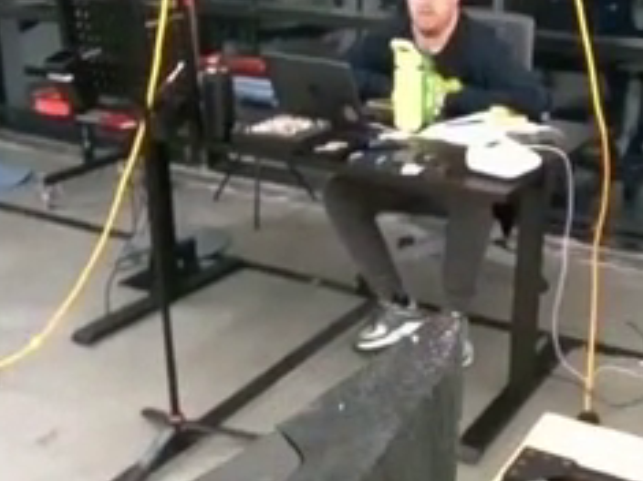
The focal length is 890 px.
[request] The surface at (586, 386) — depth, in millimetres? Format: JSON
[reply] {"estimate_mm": 2576}
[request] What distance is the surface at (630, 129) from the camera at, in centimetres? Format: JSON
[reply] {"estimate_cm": 348.2}
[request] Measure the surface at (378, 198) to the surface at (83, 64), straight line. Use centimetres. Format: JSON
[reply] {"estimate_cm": 91.7}
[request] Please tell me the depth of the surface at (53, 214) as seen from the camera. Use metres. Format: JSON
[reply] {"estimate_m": 3.924}
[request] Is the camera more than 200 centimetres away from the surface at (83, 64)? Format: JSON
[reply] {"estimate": true}
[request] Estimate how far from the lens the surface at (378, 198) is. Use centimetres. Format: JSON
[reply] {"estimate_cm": 284.3}
